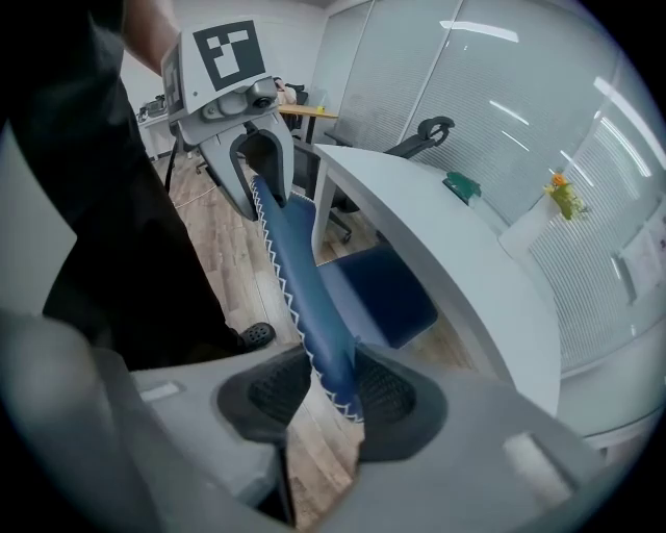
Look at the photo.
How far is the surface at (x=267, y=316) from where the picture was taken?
It's roughly 80.3 centimeters from the lens.
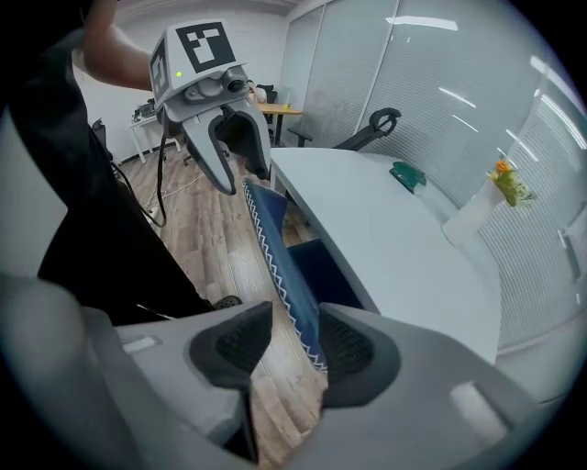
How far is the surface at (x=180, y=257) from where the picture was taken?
It's roughly 86.2 centimeters from the lens.
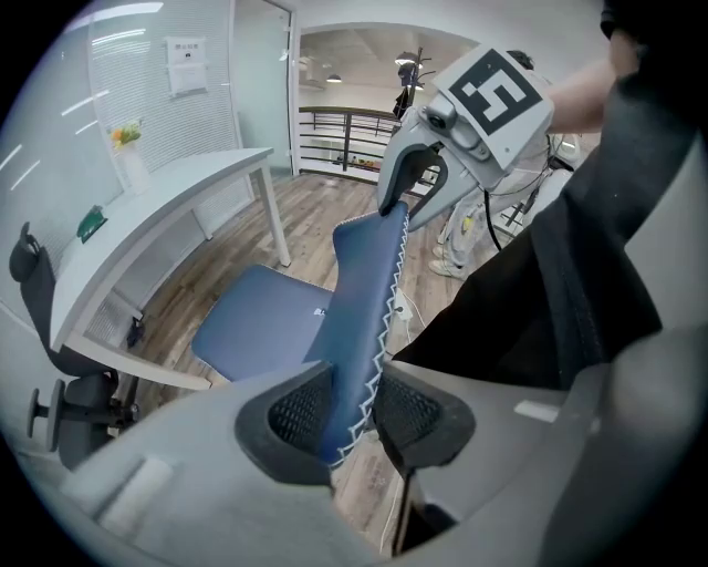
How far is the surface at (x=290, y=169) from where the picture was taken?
It's roughly 217.9 centimeters from the lens.
